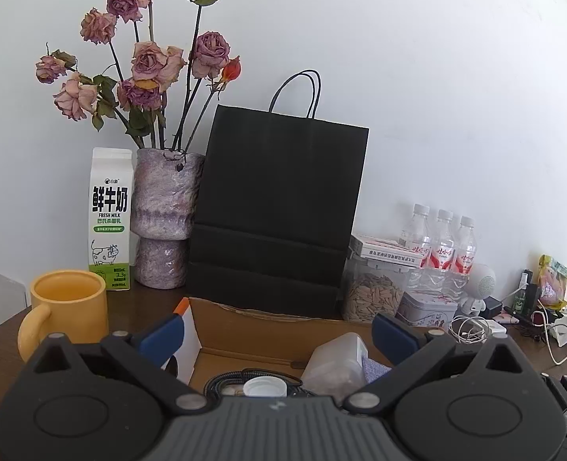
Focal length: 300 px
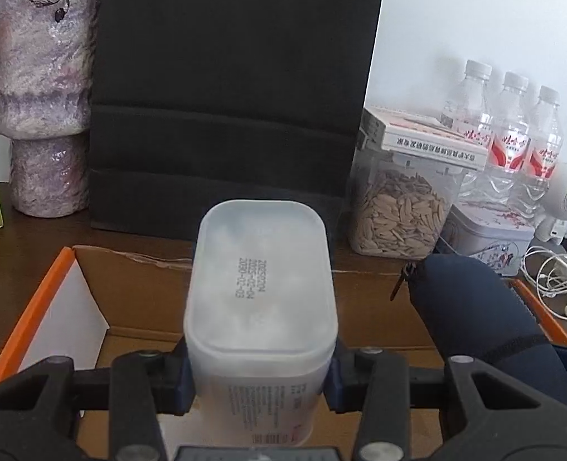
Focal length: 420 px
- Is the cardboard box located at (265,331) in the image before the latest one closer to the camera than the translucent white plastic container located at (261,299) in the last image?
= No
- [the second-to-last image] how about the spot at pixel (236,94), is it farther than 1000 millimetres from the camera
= No
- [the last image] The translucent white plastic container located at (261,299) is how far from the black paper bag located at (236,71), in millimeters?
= 291
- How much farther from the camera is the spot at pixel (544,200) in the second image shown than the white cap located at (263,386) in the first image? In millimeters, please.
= 333
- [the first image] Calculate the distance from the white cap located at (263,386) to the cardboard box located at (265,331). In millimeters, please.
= 146
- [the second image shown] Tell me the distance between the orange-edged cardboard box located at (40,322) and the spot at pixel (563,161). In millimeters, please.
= 671
